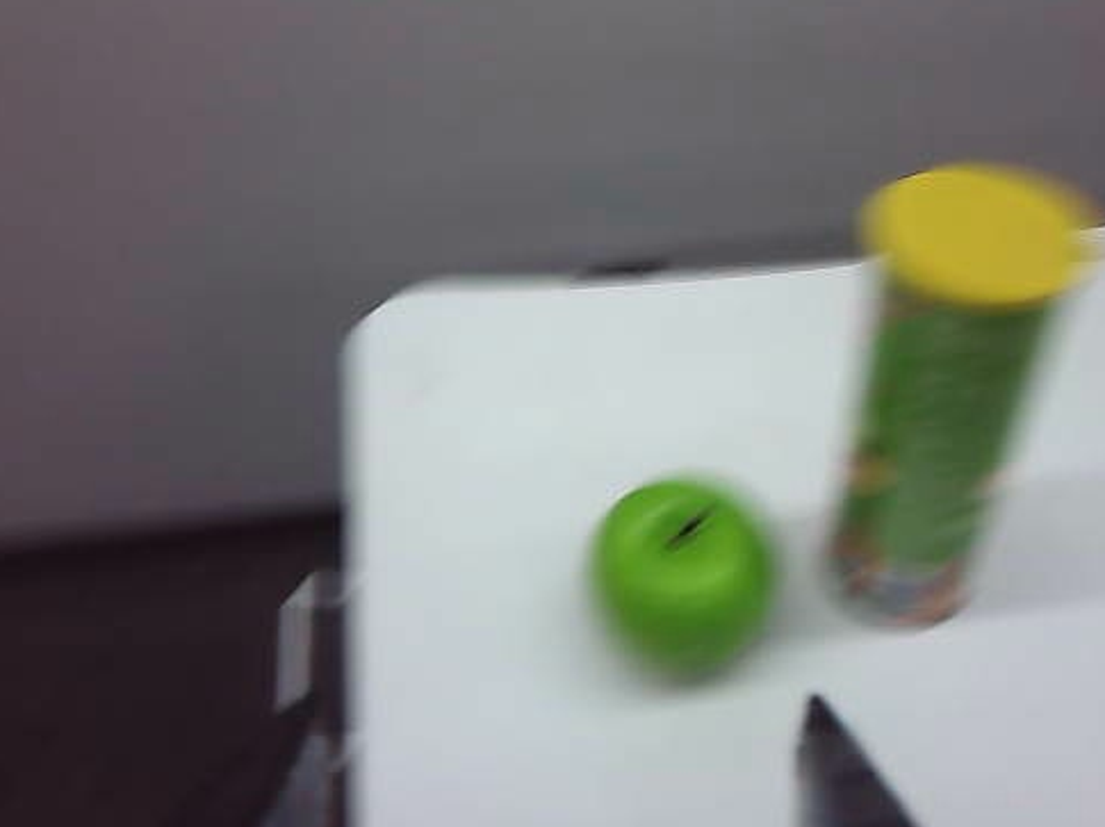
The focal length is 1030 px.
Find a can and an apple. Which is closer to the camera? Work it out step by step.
Can: pixel (978, 247), depth ≈ 34.5 cm
Apple: pixel (680, 550), depth ≈ 42.2 cm
Comparison: 34.5 < 42.2
Answer: can
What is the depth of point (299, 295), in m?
1.060
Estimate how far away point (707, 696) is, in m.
0.445
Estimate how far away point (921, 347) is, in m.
0.354
